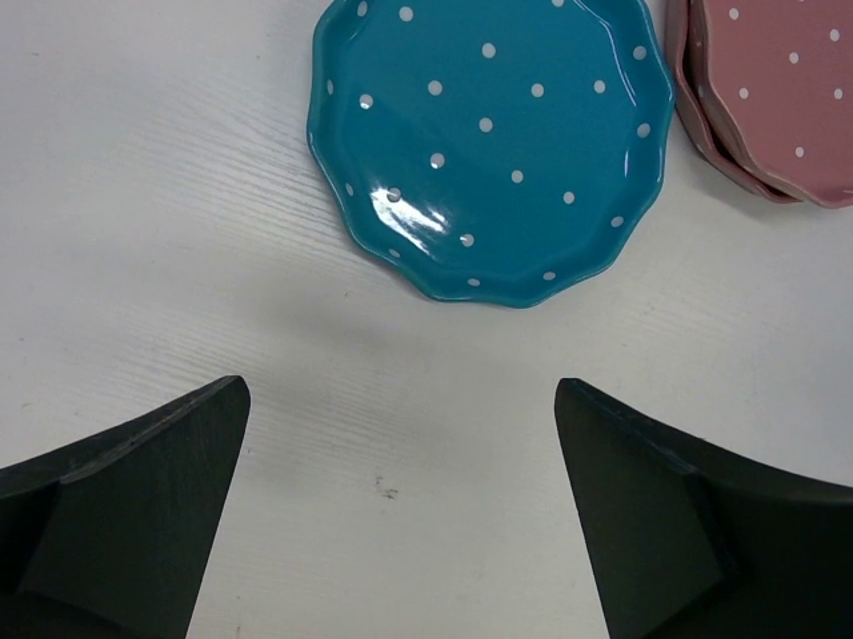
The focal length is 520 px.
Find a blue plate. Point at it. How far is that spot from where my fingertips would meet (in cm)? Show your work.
Where the fingertips would meet: at (402, 387), depth ~ 14.9 cm
Blue plate: at (487, 133), depth ~ 27.7 cm
Forward = object depth - fingertip depth = 27.7 - 14.9 = 12.8 cm
Right of the fingertips ~ 4.1 cm
Down from the fingertips ~ -12.1 cm
Distance = sqrt(forward**2 + right**2 + down**2) = sqrt(12.8**2 + 4.1**2 + (-12.1)**2) = 18.1 cm
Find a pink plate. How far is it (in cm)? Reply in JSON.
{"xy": [777, 53], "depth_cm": 28.6}
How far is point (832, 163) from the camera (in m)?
0.30
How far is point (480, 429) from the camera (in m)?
0.31
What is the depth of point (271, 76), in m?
0.26
